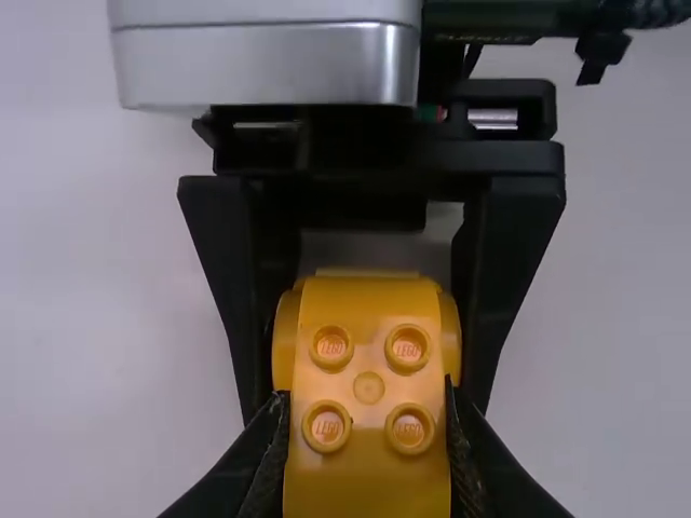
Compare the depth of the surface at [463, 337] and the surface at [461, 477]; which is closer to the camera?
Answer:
the surface at [461, 477]
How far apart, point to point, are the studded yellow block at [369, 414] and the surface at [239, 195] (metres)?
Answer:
~0.063 metres
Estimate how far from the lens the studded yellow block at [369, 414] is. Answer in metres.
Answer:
~0.089 metres
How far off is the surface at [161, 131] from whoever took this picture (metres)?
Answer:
~0.209 metres
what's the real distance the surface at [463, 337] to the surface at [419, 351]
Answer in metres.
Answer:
~0.024 metres
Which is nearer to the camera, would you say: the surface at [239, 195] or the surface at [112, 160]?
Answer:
the surface at [239, 195]
